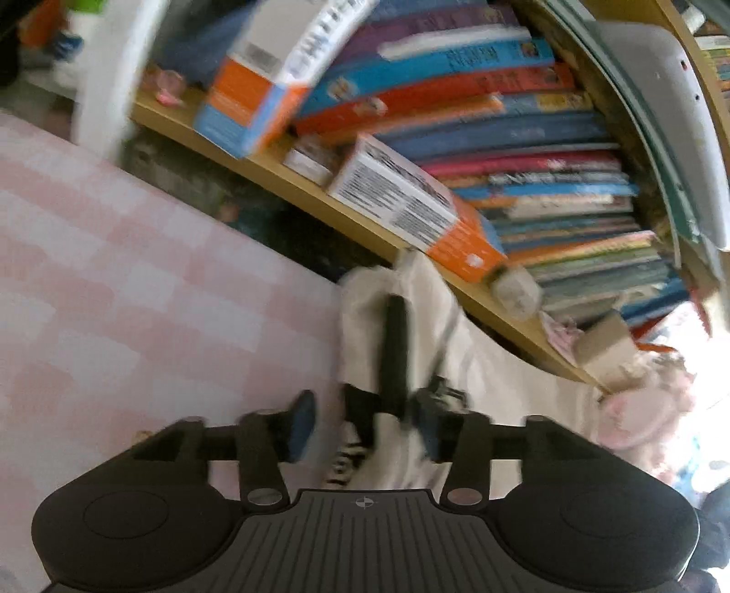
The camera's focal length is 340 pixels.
I want the one farther from the camera, the point at column 249, row 324 or the point at column 369, row 123. Tell me briefly.
=> The point at column 369, row 123 is the more distant one.
I want the one farther from the camera, the point at column 632, row 367 or the point at column 490, row 252. Tell me briefly.
=> The point at column 632, row 367 is the more distant one.
I want the one farther from the camera, the point at column 425, row 411 or the point at column 529, row 90. Tell me briefly.
=> The point at column 529, row 90 is the more distant one.
Would the point at column 454, row 204 be more than 160 millimetres from the camera in this shot?
=> yep
